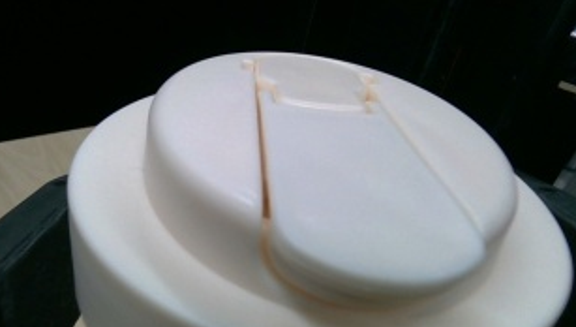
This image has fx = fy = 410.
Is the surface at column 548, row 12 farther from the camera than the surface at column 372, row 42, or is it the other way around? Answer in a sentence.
The surface at column 372, row 42 lies farther out.
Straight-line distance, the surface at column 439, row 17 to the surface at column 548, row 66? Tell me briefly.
Around 42 cm, point to point.
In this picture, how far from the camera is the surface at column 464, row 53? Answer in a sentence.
It's 163 cm away.
